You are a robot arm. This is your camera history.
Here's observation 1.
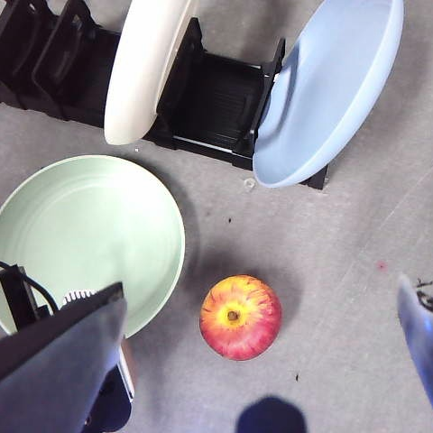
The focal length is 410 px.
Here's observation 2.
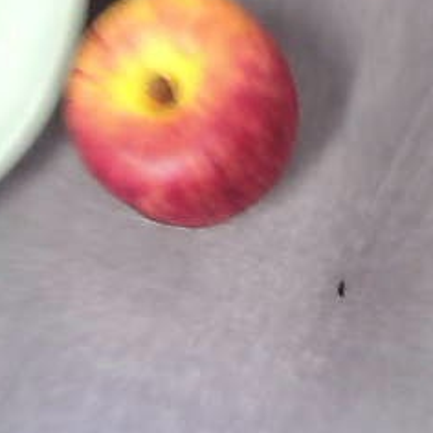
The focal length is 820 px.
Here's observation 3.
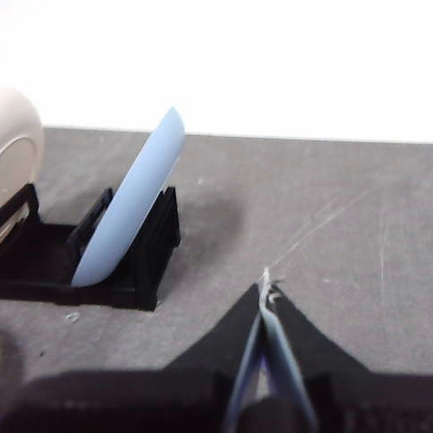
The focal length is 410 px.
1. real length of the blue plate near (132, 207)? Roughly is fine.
174 millimeters.
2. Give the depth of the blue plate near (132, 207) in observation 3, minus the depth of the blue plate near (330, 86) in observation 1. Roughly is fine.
-50 millimeters.
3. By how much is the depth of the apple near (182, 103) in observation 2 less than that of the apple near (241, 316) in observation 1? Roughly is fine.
99 millimeters.
